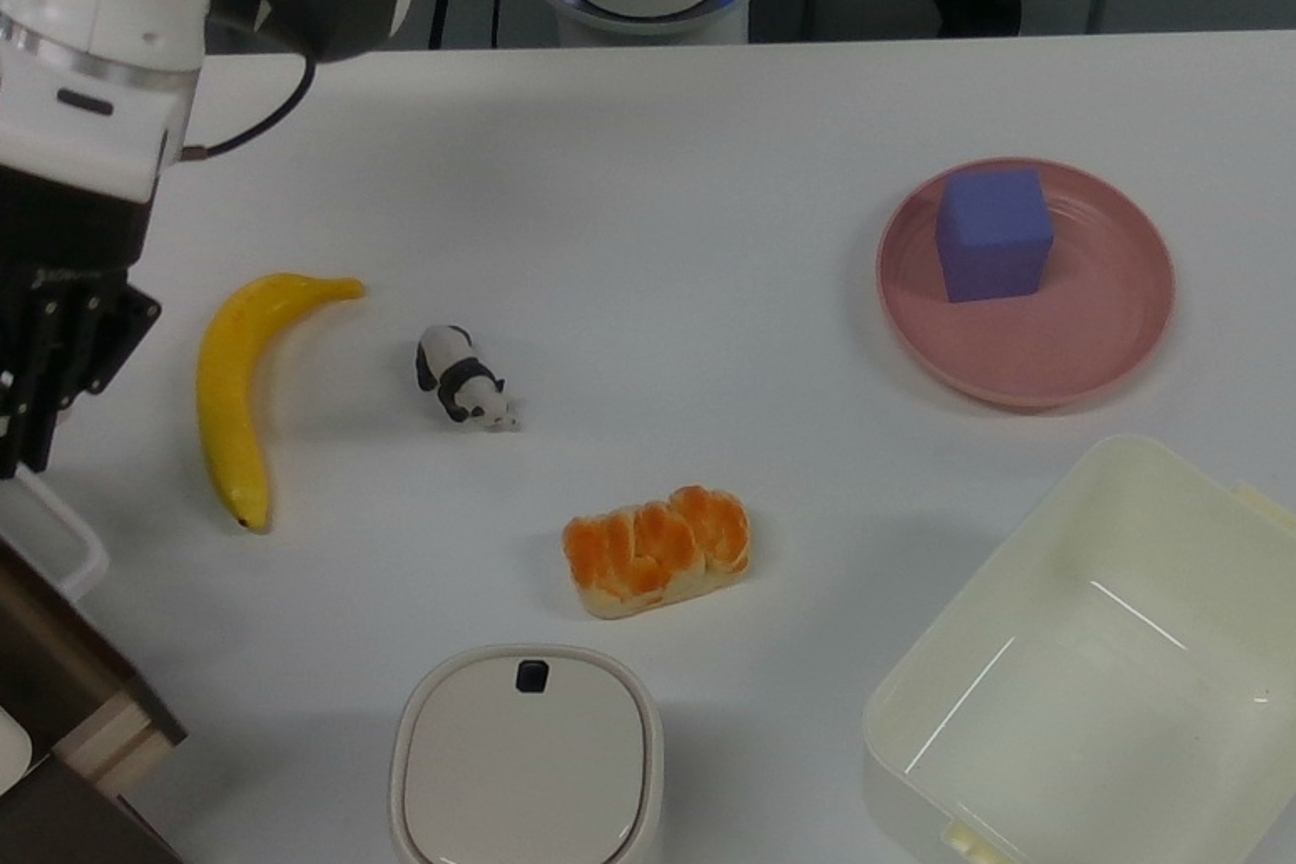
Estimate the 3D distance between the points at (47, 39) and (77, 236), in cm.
8.7
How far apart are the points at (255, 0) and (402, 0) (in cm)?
6.9
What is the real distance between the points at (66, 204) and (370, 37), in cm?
17.5
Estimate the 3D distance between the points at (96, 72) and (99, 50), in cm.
0.9
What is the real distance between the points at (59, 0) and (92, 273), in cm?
12.1
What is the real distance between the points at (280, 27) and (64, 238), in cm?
15.3
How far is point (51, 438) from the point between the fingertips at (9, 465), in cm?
2.4
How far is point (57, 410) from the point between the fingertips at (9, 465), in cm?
3.8
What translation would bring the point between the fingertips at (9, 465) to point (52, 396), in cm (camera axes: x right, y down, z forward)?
2.9, -3.3, -1.5
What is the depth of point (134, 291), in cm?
76.3
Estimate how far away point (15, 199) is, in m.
0.661
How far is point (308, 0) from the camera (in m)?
0.713
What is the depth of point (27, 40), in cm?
62.4
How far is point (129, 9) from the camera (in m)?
0.625
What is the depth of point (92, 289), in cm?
72.3
